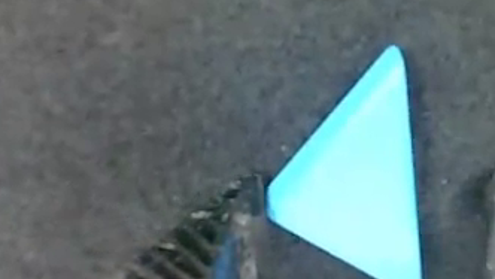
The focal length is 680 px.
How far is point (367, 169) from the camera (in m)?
0.114
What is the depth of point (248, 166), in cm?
12.0
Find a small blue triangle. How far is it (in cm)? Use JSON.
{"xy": [345, 193], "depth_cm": 11.6}
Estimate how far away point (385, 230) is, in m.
0.118
